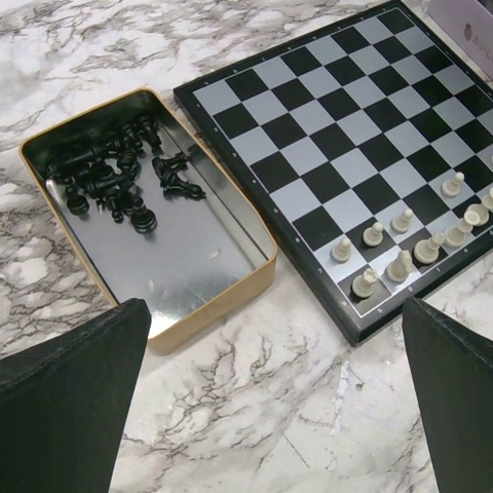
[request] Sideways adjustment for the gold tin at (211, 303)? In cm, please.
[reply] left: 4.9
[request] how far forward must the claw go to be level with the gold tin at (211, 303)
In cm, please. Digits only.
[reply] 8.6
